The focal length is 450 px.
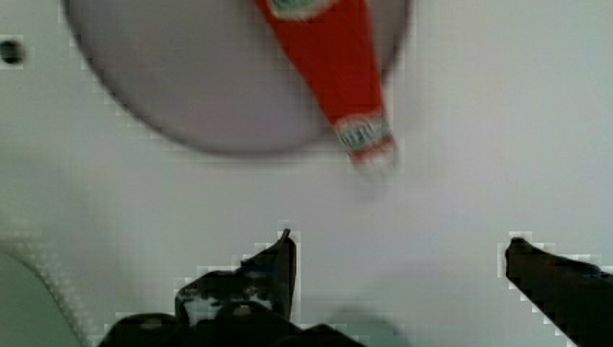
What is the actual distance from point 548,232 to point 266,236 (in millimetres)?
198

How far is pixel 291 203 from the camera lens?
1.034 feet

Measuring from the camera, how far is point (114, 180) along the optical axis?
318 millimetres

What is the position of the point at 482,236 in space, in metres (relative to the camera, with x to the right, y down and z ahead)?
(0.119, 0.047, 0.315)

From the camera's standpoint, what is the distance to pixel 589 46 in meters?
0.311

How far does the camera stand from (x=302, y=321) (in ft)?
1.011

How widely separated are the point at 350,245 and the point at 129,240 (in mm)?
155

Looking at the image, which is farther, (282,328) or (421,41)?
(421,41)

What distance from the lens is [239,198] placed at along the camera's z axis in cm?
31.5

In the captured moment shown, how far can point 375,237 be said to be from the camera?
1.029ft

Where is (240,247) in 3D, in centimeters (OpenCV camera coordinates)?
(-5.1, 5.5, 31.3)

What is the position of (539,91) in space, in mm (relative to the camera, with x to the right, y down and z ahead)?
(160, -55, 315)

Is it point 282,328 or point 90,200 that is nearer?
point 282,328

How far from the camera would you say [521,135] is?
31.7cm

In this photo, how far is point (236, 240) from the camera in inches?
12.35

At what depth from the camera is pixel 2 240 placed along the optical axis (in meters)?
0.313

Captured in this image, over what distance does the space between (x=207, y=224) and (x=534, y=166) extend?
0.235 m

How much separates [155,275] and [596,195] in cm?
31.5

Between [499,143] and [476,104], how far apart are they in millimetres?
32

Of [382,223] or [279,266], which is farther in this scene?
[382,223]

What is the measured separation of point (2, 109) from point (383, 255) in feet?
0.955
